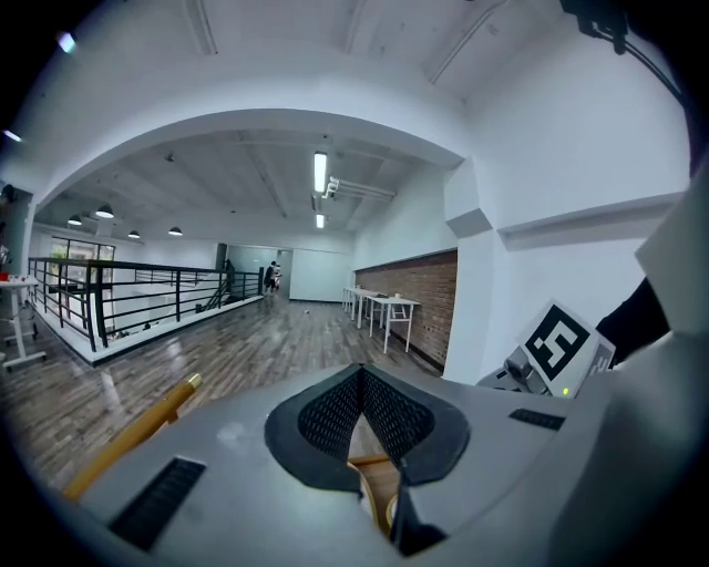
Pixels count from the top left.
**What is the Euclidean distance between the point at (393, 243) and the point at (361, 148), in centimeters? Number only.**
169.8

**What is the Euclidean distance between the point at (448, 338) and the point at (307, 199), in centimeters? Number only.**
480.3

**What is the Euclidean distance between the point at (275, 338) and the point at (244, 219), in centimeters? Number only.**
465.3

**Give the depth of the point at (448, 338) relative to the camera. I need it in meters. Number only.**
1.724

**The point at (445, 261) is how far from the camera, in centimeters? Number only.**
187.0

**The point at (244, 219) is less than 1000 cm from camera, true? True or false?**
true

